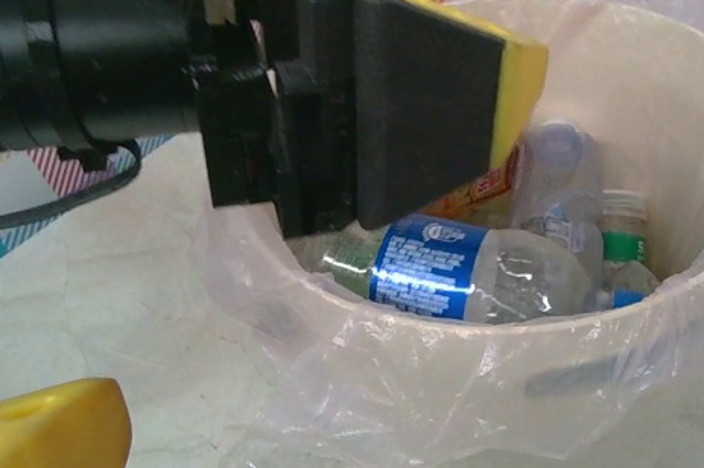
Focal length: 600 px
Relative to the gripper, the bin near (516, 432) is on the right.
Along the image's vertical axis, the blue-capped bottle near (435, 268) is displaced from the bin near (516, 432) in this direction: up.
